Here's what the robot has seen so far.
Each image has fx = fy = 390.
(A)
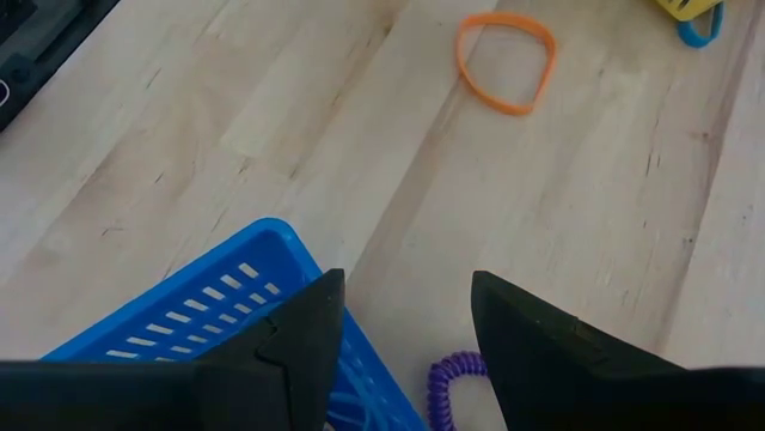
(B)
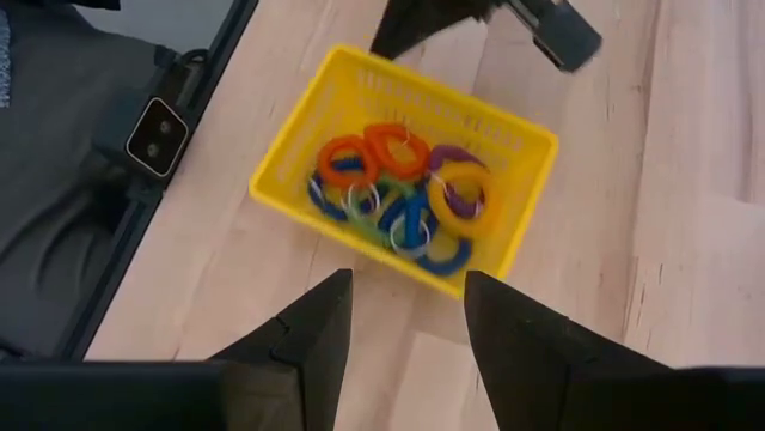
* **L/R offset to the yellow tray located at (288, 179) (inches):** left 3
